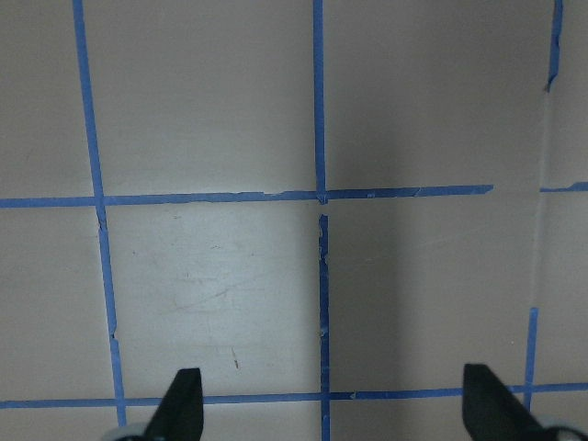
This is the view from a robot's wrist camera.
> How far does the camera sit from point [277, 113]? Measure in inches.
That's 17.6 inches.
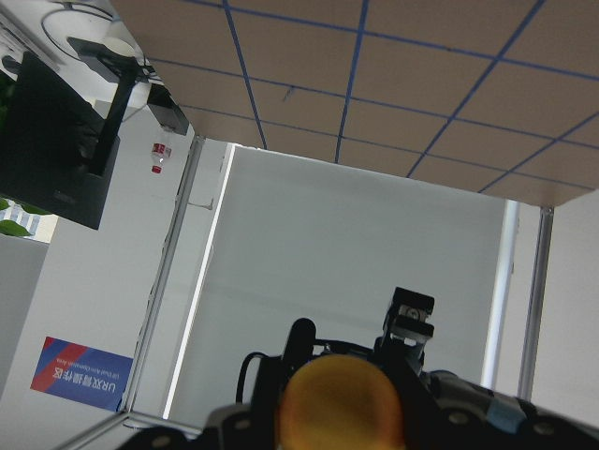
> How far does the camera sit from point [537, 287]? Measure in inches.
That's 52.9 inches.
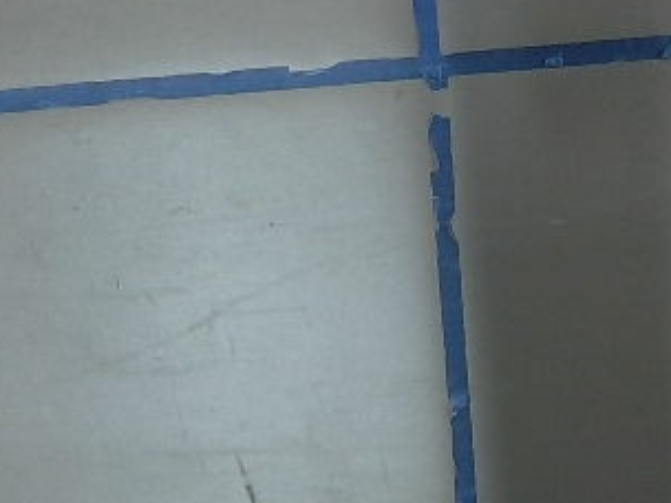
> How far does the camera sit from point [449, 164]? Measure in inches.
That's 17.9 inches.
